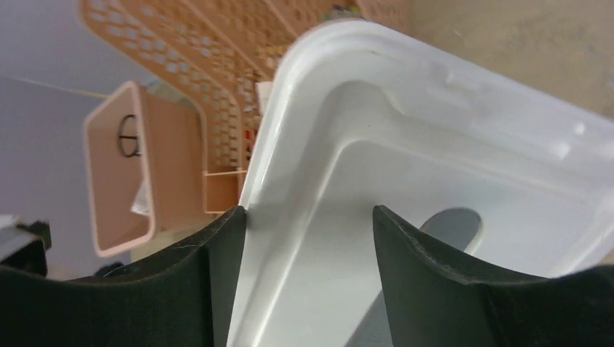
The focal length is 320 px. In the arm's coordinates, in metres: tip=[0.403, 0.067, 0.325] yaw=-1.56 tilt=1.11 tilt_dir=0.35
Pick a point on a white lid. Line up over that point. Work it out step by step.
White lid: at (400, 129)
Where the gripper would land: (309, 210)
Offset right in the image: about 0.043 m
Offset up in the image: about 0.035 m
Image right, in the arm's axes = (cos(yaw), sin(yaw)) = (cos(-1.56), sin(-1.56)) = (0.011, -1.000)
Image up, in the arm's axes = (-sin(yaw), cos(yaw)) = (1.000, 0.011)
Move = offset right * image right + offset up * image up = 0.043 * (0.011, -1.000) + 0.035 * (1.000, 0.011) = (0.035, -0.043) m
New position = tip + move = (0.403, 0.067) + (0.035, -0.043) = (0.438, 0.024) m
Distance to move = sqrt(0.035^2 + (-0.043)^2) = 0.055 m
Lined up before moving (within 0.02 m)? 0.055 >= 0.02, so no
